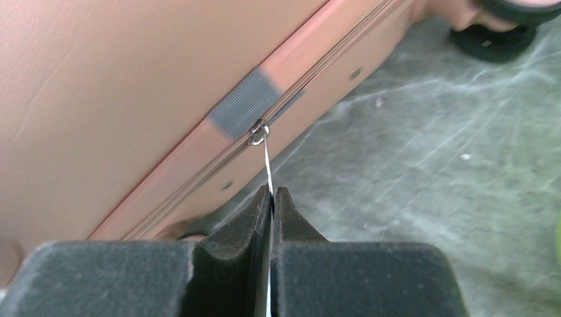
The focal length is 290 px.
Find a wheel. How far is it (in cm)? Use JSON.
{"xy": [495, 46], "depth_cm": 21.5}
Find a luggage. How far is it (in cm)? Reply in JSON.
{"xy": [143, 82], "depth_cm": 10.5}
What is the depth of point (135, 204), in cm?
14.3
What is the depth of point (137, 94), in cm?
10.7
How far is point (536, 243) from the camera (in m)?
0.189
